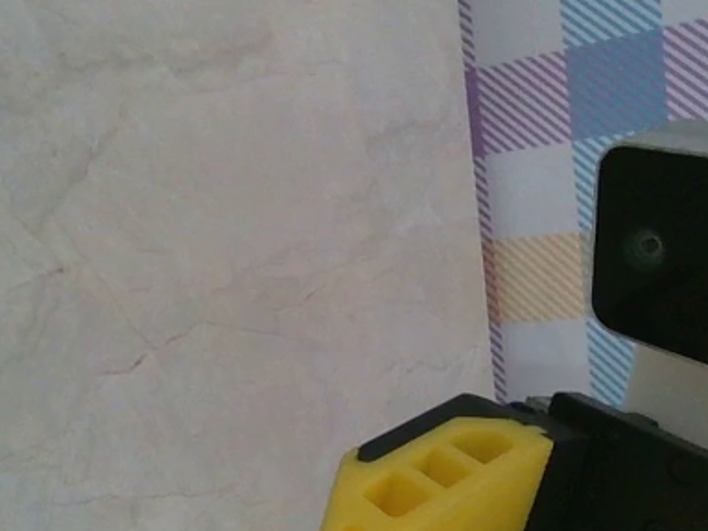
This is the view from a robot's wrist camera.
Tell me how far into the scene the spot at (279, 233) sits, measured from the camera. Report lengths in centimeters. Reply in plain English.
It's about 40.8 cm away.

From the camera's point of view, which is nearer: the spot at (72, 445) or the spot at (408, 323)? Reply in plain English.
Should be the spot at (72, 445).

Is the spot at (61, 483) nearer the camera than the spot at (294, 78), or is it the reverse? Reply in plain English.
That would be the spot at (61, 483).

For this image, determine the depth of the spot at (10, 283). Report lengths in centimeters. Reply in plain English.
25.8 cm.

The spot at (72, 445) and the spot at (32, 279): distance, in centimeters? Reply in plain English.
Close to 6.6 cm.

Find the distance between the spot at (32, 279) and the camera. Report lengths in centimeters. Reply in plain English.
The spot at (32, 279) sits about 26.7 cm away.

